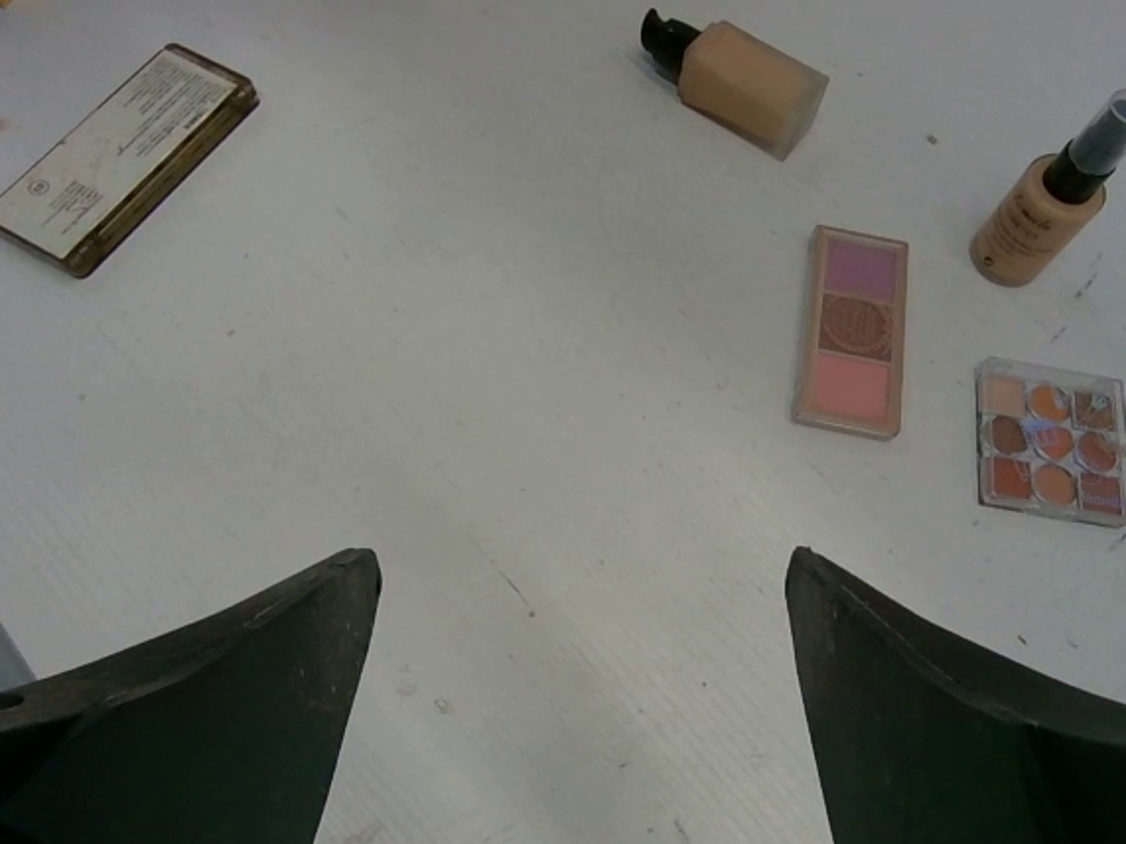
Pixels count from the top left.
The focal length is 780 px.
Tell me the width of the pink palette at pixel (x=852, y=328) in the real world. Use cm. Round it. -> 4 cm
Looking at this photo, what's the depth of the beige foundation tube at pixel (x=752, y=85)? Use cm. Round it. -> 38 cm
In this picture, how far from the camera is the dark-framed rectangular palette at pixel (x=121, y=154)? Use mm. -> 359 mm
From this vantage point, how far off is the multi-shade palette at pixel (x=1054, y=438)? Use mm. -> 347 mm
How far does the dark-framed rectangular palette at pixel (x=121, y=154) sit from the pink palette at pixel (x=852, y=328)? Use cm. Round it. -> 35 cm
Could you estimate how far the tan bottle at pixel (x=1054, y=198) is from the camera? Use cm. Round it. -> 33 cm
